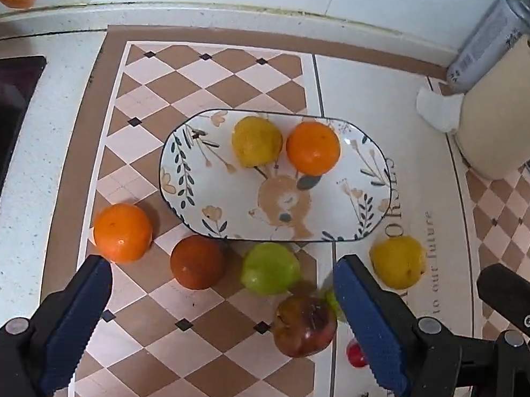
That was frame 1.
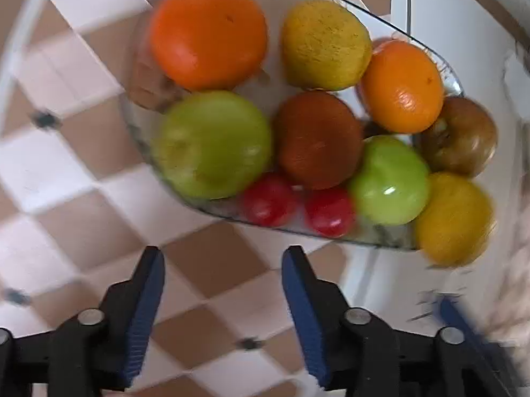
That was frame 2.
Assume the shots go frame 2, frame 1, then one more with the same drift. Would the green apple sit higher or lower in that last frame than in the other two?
lower

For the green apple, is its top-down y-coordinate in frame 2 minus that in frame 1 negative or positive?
negative

